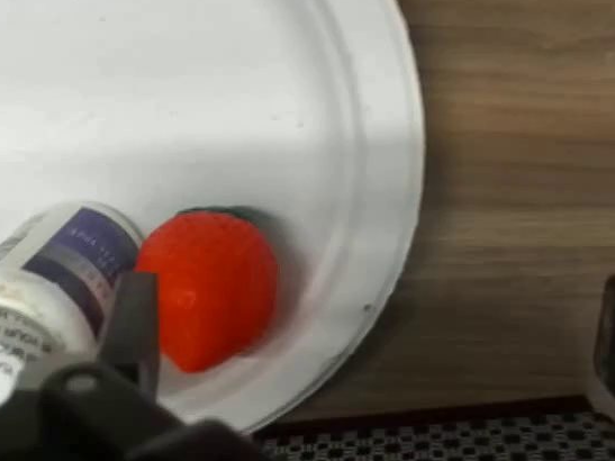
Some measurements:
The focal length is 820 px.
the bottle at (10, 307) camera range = 0.188 metres
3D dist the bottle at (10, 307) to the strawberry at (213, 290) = 0.052 metres
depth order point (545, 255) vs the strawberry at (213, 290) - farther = point (545, 255)
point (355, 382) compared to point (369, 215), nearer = point (369, 215)
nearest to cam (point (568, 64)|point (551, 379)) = point (568, 64)
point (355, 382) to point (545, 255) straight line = 0.072 metres
